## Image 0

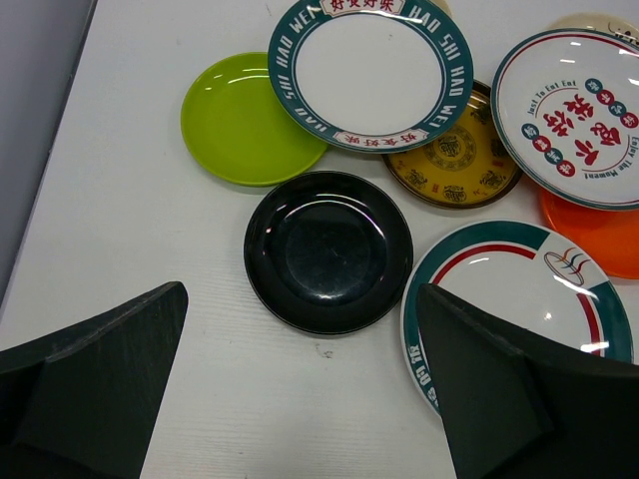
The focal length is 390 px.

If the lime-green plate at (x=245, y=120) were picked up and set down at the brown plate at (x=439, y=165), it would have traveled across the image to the right.
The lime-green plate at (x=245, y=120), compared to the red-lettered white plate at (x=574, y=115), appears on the left side in the image.
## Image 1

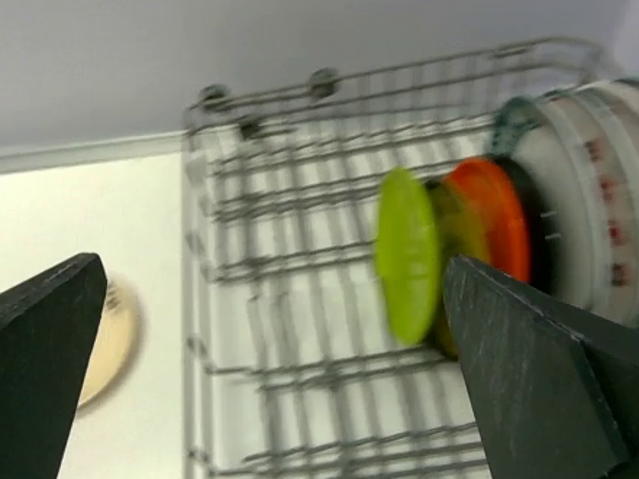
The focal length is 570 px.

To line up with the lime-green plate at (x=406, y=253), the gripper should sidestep right.
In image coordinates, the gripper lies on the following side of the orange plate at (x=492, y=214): left.
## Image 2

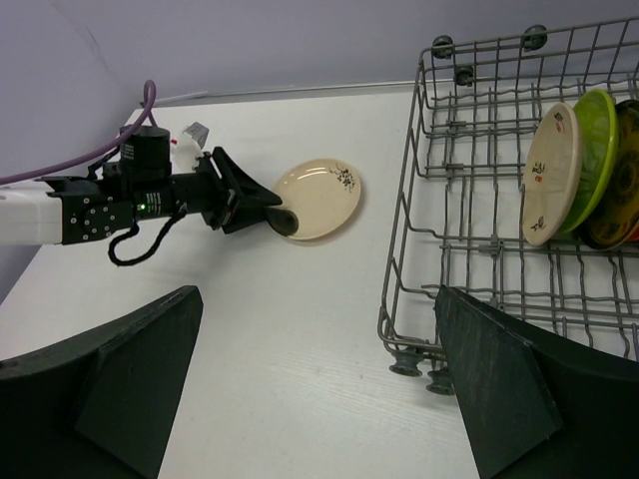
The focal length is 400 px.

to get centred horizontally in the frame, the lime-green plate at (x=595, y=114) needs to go left.
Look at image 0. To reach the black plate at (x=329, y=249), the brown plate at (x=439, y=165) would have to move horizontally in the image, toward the left.
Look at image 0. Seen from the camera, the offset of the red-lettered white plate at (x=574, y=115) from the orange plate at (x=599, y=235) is 1.4 cm to the left, 12.0 cm up and 1.5 cm forward.
